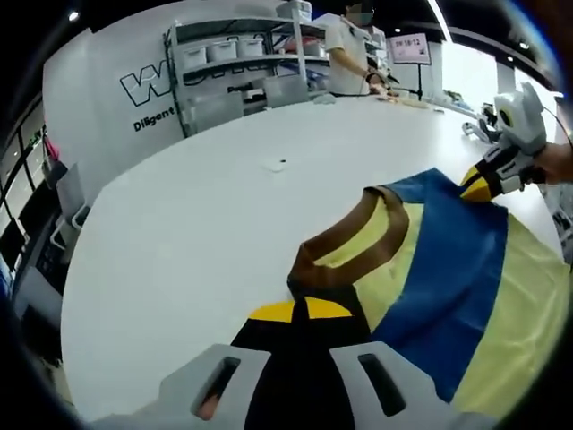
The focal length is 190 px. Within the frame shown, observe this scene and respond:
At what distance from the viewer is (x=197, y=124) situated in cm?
142.9

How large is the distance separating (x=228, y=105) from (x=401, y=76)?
3.891 meters

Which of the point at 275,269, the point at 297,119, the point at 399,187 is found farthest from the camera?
the point at 297,119

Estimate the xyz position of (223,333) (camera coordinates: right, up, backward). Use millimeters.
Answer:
(-48, -84, -108)

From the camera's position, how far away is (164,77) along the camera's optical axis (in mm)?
1391

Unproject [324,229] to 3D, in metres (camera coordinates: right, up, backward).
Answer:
(0.031, -0.014, -0.176)

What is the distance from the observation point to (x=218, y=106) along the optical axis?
1440 mm

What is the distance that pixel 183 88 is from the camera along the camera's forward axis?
1.216 metres

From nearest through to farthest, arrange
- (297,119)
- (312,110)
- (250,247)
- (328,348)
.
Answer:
(328,348)
(250,247)
(297,119)
(312,110)

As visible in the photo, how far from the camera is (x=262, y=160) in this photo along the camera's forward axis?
1.050 ft

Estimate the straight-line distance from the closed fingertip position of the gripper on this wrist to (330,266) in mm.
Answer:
38

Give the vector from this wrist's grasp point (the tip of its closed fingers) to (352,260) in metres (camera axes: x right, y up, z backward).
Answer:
(0.049, 0.016, -0.013)

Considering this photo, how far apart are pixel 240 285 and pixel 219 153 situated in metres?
0.345

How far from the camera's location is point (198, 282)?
144 mm

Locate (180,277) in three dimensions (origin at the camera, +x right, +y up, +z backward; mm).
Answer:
(-103, -58, -149)

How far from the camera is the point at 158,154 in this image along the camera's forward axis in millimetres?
569

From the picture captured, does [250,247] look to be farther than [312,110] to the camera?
No

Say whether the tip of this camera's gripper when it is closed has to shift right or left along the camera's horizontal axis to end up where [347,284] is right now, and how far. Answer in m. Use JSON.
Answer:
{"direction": "right", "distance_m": 0.042}

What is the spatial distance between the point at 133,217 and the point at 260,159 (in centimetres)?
25.5

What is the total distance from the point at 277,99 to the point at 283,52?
0.780 m

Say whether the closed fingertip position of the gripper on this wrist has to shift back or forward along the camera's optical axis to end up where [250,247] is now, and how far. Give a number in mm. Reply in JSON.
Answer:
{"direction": "forward", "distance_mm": 46}

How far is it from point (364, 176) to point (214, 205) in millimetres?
204

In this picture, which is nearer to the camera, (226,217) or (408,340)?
(408,340)

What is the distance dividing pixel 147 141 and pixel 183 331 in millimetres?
2392

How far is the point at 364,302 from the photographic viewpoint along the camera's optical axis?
10.7 centimetres

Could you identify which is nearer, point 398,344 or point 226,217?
point 398,344

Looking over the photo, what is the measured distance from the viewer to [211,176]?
303mm
